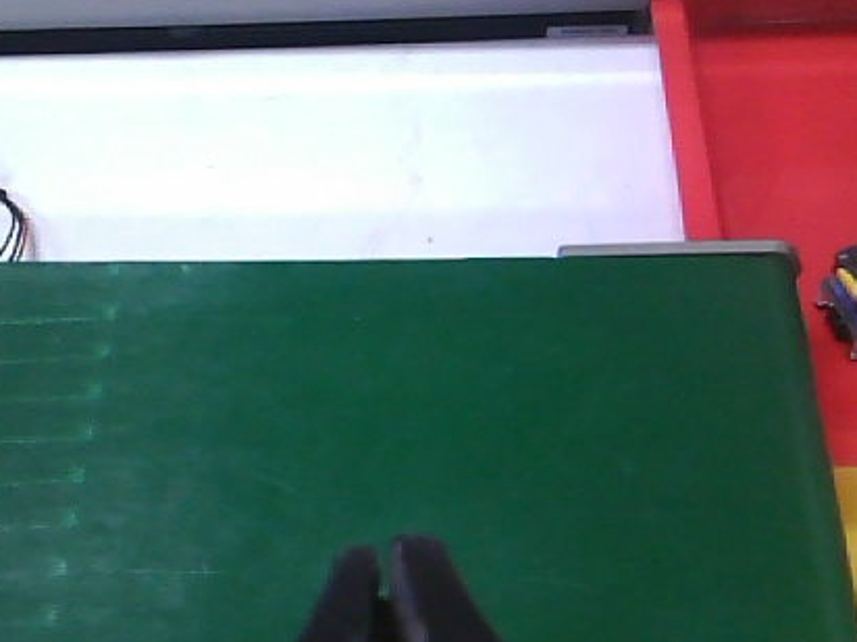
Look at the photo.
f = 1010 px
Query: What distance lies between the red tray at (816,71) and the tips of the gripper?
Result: 415 mm
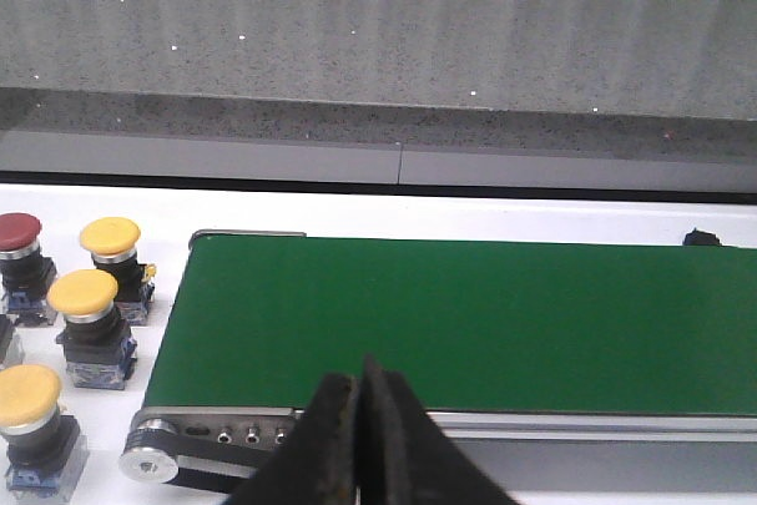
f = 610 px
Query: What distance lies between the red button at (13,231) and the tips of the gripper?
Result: 373 mm
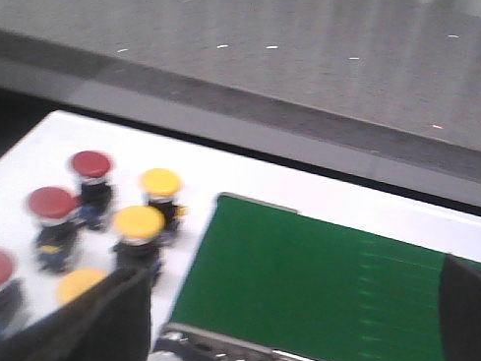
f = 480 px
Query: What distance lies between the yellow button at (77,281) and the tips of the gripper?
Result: 276 mm
